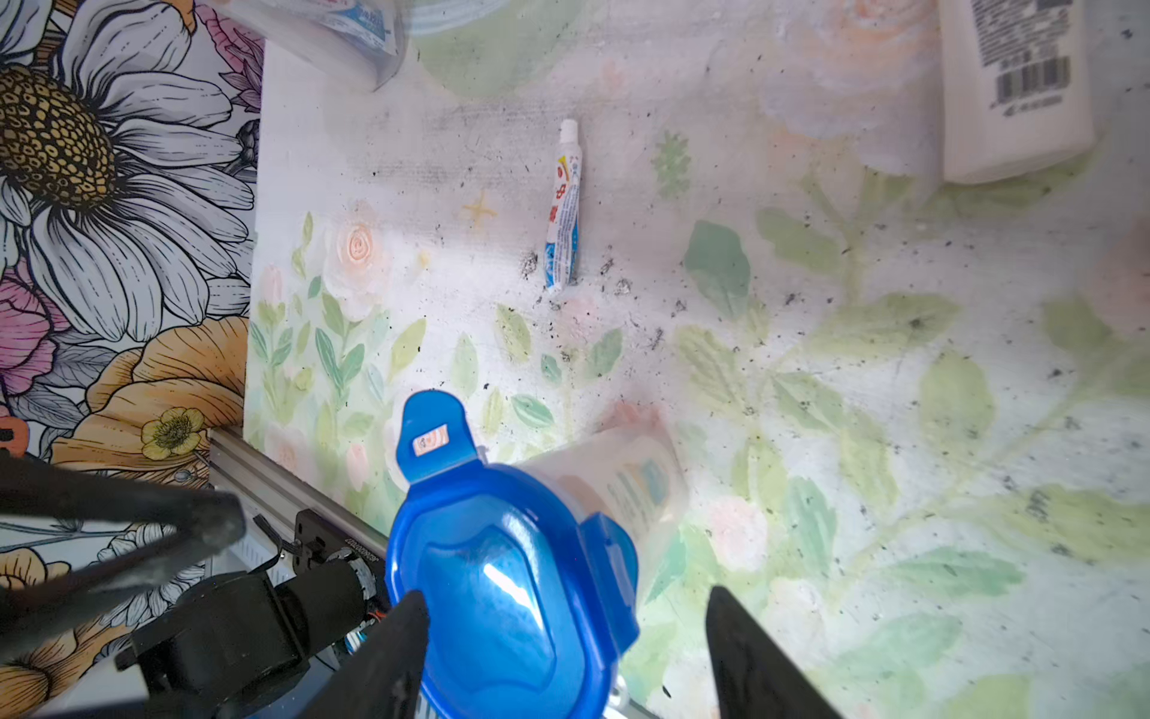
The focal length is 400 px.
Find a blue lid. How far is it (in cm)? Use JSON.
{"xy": [524, 580], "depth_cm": 12.4}
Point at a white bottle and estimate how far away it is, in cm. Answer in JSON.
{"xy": [1020, 121], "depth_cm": 15.1}
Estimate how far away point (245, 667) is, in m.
0.26
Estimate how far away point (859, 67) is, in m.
0.19
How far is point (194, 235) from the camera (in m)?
0.46
